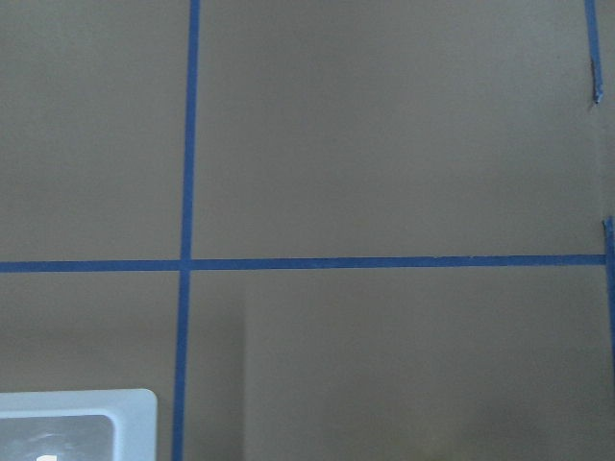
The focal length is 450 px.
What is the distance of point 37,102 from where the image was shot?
0.436 m

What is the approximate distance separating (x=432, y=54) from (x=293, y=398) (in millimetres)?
358

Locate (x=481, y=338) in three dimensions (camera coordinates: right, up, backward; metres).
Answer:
(0.161, -0.098, -0.413)

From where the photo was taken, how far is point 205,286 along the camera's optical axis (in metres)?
0.417

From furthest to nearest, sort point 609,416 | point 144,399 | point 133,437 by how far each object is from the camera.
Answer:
1. point 609,416
2. point 144,399
3. point 133,437

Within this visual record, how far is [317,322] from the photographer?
1.358 feet

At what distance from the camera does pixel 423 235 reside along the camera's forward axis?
1.392 feet

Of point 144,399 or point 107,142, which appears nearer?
point 144,399

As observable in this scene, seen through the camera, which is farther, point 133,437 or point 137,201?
point 137,201

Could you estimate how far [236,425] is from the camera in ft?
1.318

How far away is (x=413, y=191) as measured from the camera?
1.408 feet

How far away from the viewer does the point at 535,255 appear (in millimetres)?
423

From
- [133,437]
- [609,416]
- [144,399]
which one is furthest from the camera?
[609,416]

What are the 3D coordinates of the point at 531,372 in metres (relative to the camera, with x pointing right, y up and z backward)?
(0.206, -0.128, -0.410)

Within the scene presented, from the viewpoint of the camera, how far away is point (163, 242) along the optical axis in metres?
0.421

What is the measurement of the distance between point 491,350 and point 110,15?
1.616 ft

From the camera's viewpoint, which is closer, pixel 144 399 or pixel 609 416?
pixel 144 399

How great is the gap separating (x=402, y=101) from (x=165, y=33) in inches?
9.64

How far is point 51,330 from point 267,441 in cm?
22.2

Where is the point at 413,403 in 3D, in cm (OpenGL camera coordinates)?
(9.6, -15.5, -40.6)

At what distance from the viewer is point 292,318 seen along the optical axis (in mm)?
414

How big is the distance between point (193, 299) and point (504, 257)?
294 mm

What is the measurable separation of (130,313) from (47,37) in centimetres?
28.8
